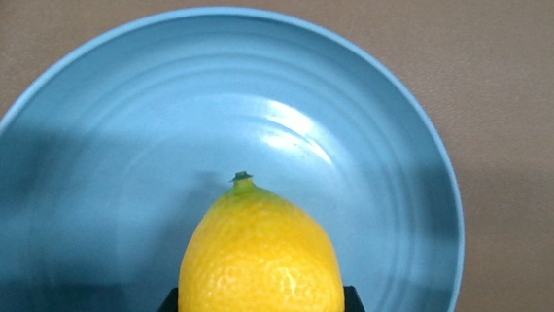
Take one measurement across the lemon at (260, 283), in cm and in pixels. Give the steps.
True size: about 5.4 cm
Opposite edges: (179, 283), (341, 283)
Size in pixels = 341 - 179 = 162 px
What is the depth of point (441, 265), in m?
0.168
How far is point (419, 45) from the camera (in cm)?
18.1
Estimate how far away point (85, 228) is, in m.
0.155
